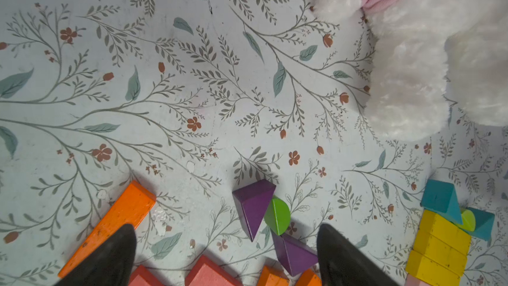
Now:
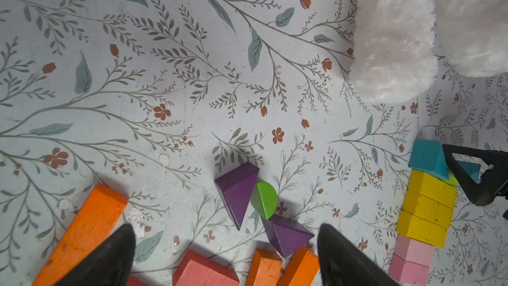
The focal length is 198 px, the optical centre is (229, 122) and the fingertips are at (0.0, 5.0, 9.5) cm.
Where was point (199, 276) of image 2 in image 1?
[210, 281]
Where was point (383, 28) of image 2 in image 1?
[398, 72]
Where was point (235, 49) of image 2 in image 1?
[262, 76]
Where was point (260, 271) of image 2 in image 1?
out of view
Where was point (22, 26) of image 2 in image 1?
[93, 41]
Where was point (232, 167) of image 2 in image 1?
[249, 182]
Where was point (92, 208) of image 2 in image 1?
[127, 201]
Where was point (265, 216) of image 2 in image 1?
[277, 232]
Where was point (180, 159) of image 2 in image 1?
[205, 168]
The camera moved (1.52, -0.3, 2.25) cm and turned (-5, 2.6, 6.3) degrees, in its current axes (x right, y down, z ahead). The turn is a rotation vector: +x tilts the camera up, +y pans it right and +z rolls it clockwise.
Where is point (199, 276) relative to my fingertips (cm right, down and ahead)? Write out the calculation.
Match in image 1: (210, 281)
Lens distortion: small
With the camera's turn undone = (210, 281) rotated by (5, -2.6, -6.3) degrees = (218, 256)
Parallax in y = 256 - 276 = -20 px
Pixels from centre = 256 - 122 = 134 px
Depth = (focal length × move down - pixels from centre × move ahead) / parallax = (198 × (-0.3) - 134 × 2.25) / (-20) = (-59.4 - 301.5) / (-20) = -360.9 / (-20) = 18.0 cm
Right of the camera ≈ -2.7 cm
Down from the camera ≈ 13.2 cm
Offset = (right, down, depth) - fingertips = (-2.7, 13.2, 18.0) - (0.0, 5.0, 9.5) = (-2.7, 8.2, 8.5) cm
Between the fingers? no
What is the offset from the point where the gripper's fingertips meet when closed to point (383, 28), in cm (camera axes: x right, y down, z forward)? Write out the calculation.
Match in image 1: (398, 72)
Lens distortion: small, but non-square pixels can throw off triangulation
Depth by eye ≈ 19.1 cm
Right of the camera ≈ 14.9 cm
Down from the camera ≈ -8.5 cm
Offset = (right, down, depth) - fingertips = (14.9, -8.5, 19.1) - (0.0, 5.0, 9.5) = (14.9, -13.5, 9.6) cm
Between the fingers? no
